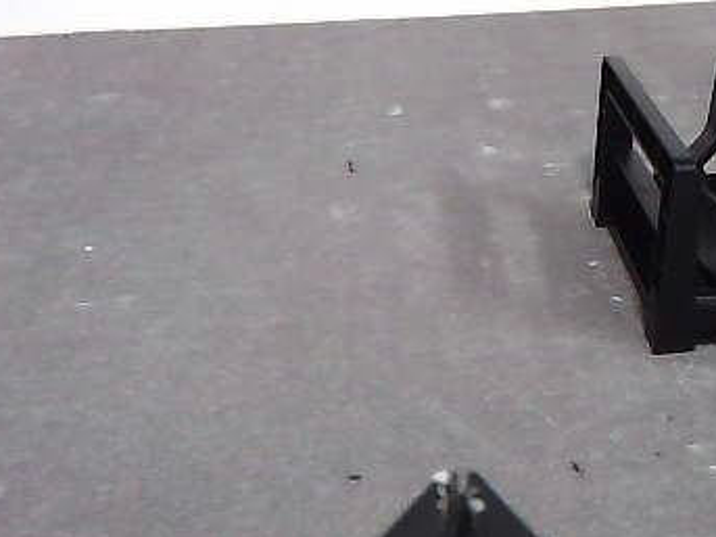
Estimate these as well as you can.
depth from camera for pixel (x=309, y=197)
(in metres)
Answer: 0.491
Depth to pixel (x=589, y=143), please. (in metres)
Answer: 0.531
Work out how far pixel (x=660, y=159) is from the camera's viewpoint. (in metres)
Answer: 0.335
